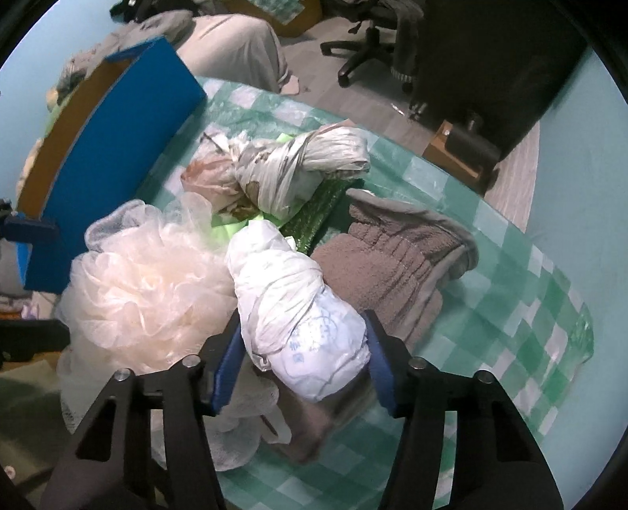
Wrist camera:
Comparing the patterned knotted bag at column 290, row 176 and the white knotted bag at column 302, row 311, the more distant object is the patterned knotted bag.
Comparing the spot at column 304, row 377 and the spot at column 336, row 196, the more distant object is the spot at column 336, row 196.
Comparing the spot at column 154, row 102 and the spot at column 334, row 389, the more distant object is the spot at column 154, row 102.
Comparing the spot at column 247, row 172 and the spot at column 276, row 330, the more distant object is the spot at column 247, row 172.
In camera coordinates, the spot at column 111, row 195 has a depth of 7.7 inches.
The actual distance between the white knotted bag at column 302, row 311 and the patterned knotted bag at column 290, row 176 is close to 3.5 inches.
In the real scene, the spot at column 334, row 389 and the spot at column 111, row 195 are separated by 11.1 inches, point to point.
